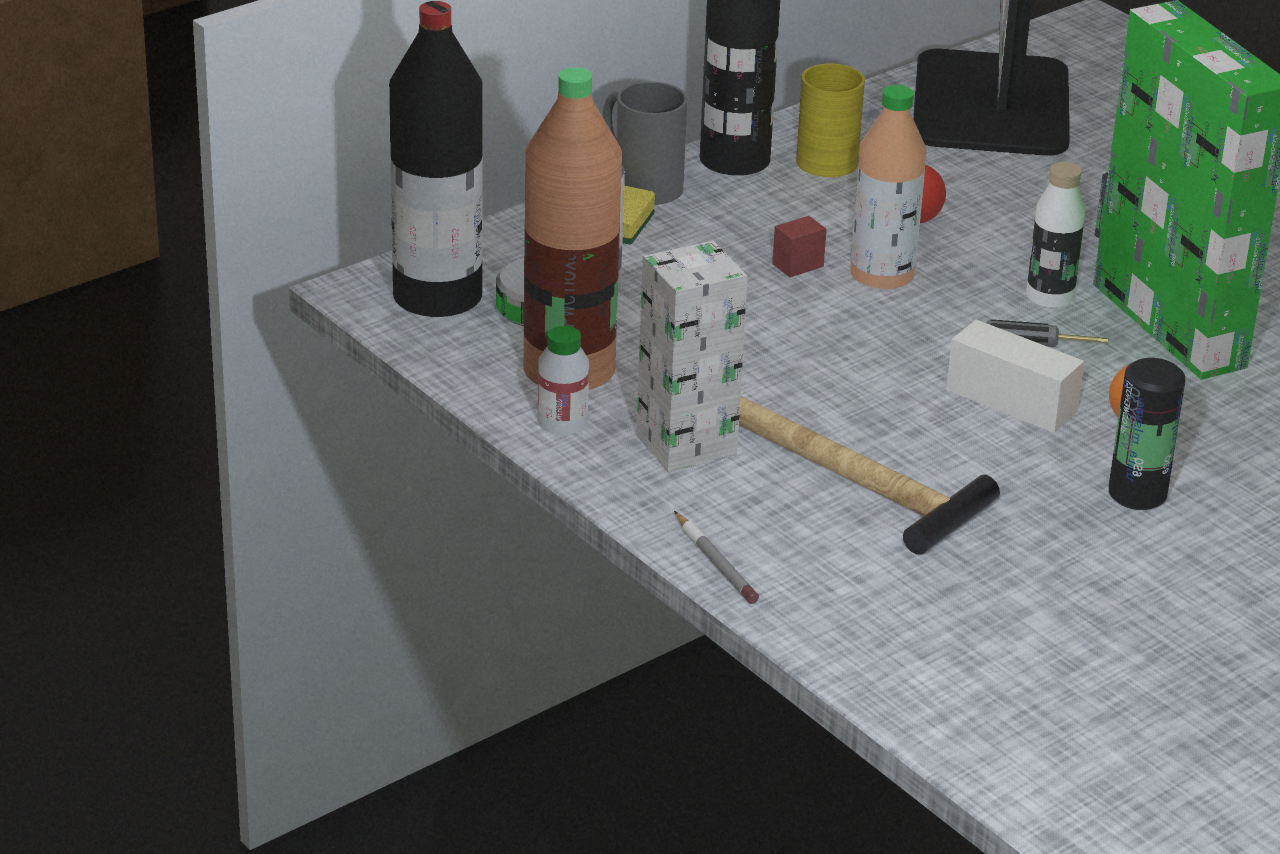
Prompt: What's the range from the camera to the can at pixel [1146, 433]?
Response: 2.65 metres

Prompt: The mug at pixel [651, 136] — depth?
Response: 3.09 metres

Prompt: In terms of distance from the camera, does the bottle at pixel [436, 171] exceed point [27, 255]? Answer yes or no.
Response: no

Prompt: What is the depth value of point [1066, 390]?
Response: 2.79 metres

Prompt: Estimate the distance from the camera to point [928, 541].
Response: 2.62 metres

Prompt: Distance from the bottle at pixel [436, 171] to the box at pixel [1190, 188]?
Response: 0.71 metres

Prompt: Give me the depth of the box at pixel [1190, 188].
Response: 2.83 metres

